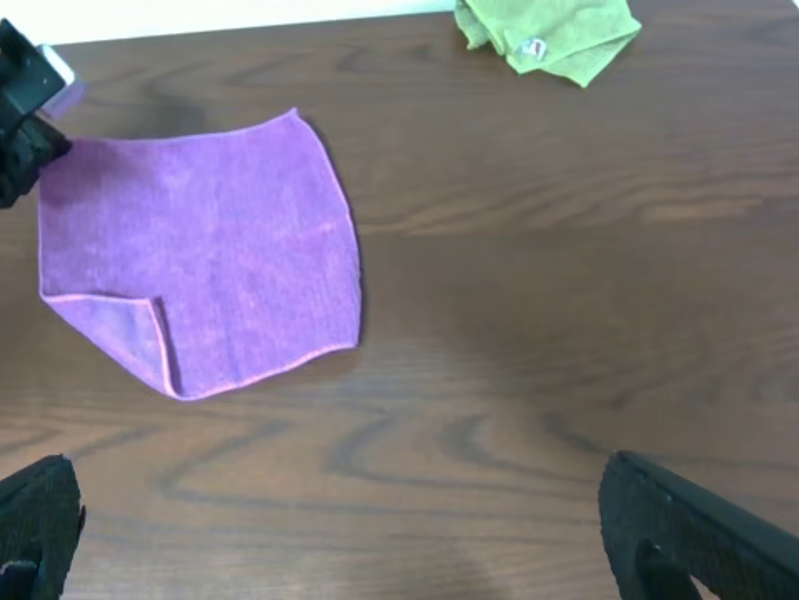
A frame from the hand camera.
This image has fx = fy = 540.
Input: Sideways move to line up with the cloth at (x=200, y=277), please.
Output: 127 millimeters left
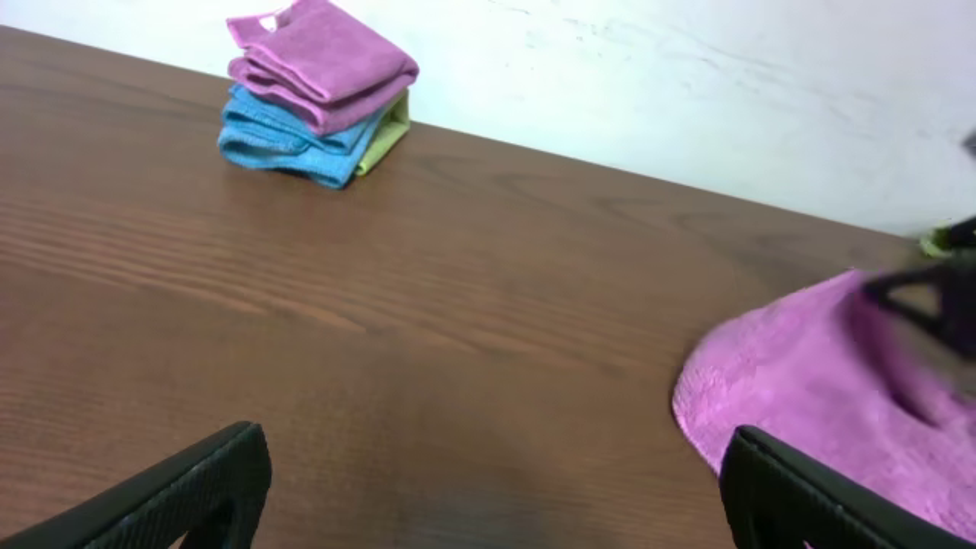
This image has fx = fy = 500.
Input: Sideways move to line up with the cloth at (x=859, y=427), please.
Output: 262 millimeters right
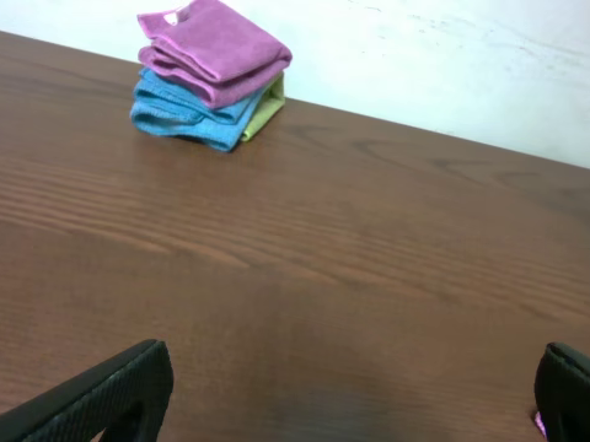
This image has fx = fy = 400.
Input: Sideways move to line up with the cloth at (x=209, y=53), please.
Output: 147 millimeters left
